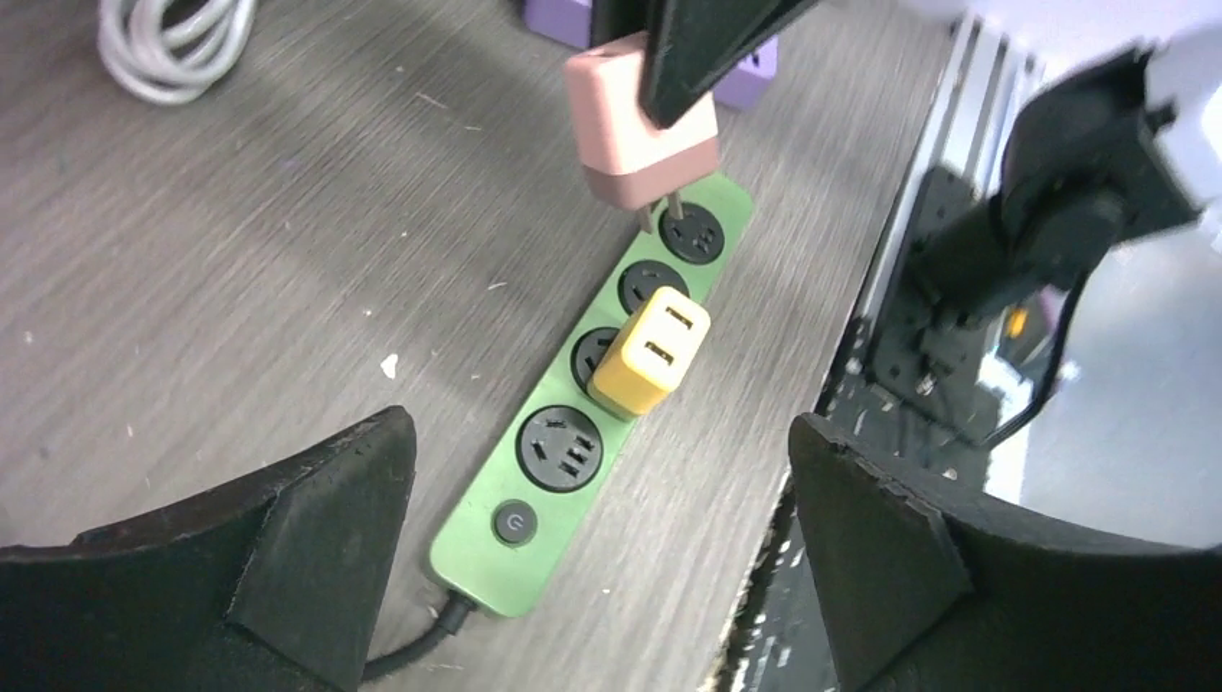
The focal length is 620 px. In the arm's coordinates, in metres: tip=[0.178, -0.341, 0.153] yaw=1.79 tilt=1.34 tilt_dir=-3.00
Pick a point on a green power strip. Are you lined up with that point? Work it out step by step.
Green power strip: pixel (510, 525)
Where the gripper would land, going straight down: (515, 511)
Error right in the picture: about -0.001 m
Error up in the picture: about -0.005 m
Picture right, in the arm's axes = (cos(yaw), sin(yaw)) = (cos(1.79), sin(1.79)) = (-0.217, 0.976)
Picture up, in the arm's axes = (-sin(yaw), cos(yaw)) = (-0.976, -0.217)
Move = error right * picture right + error up * picture up = -0.001 * (-0.217, 0.976) + (-0.005) * (-0.976, -0.217) = (0.005, 0.000) m
Goal = tip + move = (0.178, -0.341) + (0.005, 0.000) = (0.183, -0.341) m
Distance to move = sqrt(0.005^2 + 0.000^2) = 0.005 m
Lined up (within 0.02 m)? 0.005 < 0.02, so yes
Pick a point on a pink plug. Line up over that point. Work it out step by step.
Pink plug: pixel (643, 159)
Where the gripper would land, going straight down: (515, 511)
Error right in the picture: about 0.012 m
Error up in the picture: about 0.084 m
Picture right, in the arm's axes = (cos(yaw), sin(yaw)) = (cos(1.79), sin(1.79)) = (-0.217, 0.976)
Picture up, in the arm's axes = (-sin(yaw), cos(yaw)) = (-0.976, -0.217)
Move = error right * picture right + error up * picture up = 0.012 * (-0.217, 0.976) + 0.084 * (-0.976, -0.217) = (-0.085, -0.007) m
Goal = tip + move = (0.178, -0.341) + (-0.085, -0.007) = (0.093, -0.348) m
Distance to move = sqrt((-0.085)^2 + (-0.007)^2) = 0.085 m
Lined up already (within 0.02 m)? 0.085 >= 0.02, so no
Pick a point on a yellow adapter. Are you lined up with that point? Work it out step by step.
Yellow adapter: pixel (647, 361)
Where the gripper would land, going straight down: (515, 511)
Error right in the picture: about 0.036 m
Error up in the picture: about 0.048 m
Picture right, in the arm's axes = (cos(yaw), sin(yaw)) = (cos(1.79), sin(1.79)) = (-0.217, 0.976)
Picture up, in the arm's axes = (-sin(yaw), cos(yaw)) = (-0.976, -0.217)
Move = error right * picture right + error up * picture up = 0.036 * (-0.217, 0.976) + 0.048 * (-0.976, -0.217) = (-0.055, 0.025) m
Goal = tip + move = (0.178, -0.341) + (-0.055, 0.025) = (0.123, -0.316) m
Distance to move = sqrt((-0.055)^2 + 0.025^2) = 0.060 m
Lined up (within 0.02 m)? 0.060 >= 0.02, so no
